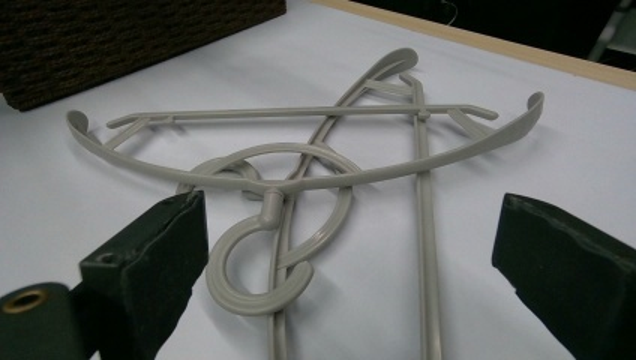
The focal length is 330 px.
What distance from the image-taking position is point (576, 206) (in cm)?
22.5

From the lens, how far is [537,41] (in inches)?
52.66

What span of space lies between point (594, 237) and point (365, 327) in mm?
134

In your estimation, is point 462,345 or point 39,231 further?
point 39,231

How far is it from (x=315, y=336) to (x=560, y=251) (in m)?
0.136

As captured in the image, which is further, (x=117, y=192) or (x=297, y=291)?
(x=117, y=192)

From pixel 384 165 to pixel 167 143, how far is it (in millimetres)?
199

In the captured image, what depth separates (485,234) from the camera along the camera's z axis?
0.214m

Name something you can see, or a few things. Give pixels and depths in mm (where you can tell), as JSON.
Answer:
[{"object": "basket", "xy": [113, 36], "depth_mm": 370}, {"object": "tangled hangers", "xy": [300, 171]}]

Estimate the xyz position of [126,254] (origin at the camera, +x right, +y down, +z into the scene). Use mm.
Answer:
(-35, 14, 59)

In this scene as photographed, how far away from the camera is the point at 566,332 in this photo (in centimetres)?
7.0

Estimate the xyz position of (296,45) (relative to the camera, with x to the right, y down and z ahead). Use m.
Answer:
(-0.028, -0.179, 0.433)

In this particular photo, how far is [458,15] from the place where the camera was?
1.570 metres

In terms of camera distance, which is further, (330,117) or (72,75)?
(72,75)

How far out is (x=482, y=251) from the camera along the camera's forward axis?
206mm

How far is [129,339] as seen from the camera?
0.190ft

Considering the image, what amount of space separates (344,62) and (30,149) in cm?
33.7

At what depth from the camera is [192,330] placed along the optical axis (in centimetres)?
18.1
